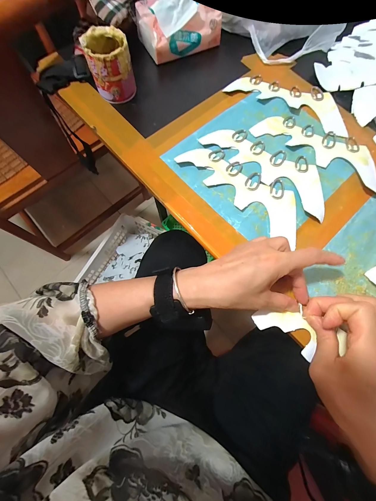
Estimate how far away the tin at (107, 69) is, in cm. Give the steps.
Endpoints: (98, 26), (118, 104)
Real size ≈ 13.1 cm
Size in the image = sqrt((118 - 98)^2 + (104 - 26)^2) = 81 px
Focal length ≈ 220 px
Depth = focal length * real size / size in the image = 220 * 13.1 / 81 = 35.6 cm
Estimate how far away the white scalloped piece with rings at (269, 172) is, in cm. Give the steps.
Endpoints: (200, 137), (323, 218)
Real size ≈ 22.7 cm
Size in the image = sqrt((323 - 200)^2 + (218 - 137)^2) = 147 px
Depth = focal length * real size / size in the image = 220 * 22.7 / 147 = 34.0 cm
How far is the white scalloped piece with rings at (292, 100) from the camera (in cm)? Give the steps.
Endpoints: (226, 86), (348, 136)
Real size ≈ 22.9 cm
Size in the image = sqrt((348 - 226)^2 + (136 - 86)^2) = 132 px
Depth = focal length * real size / size in the image = 220 * 22.9 / 132 = 38.2 cm
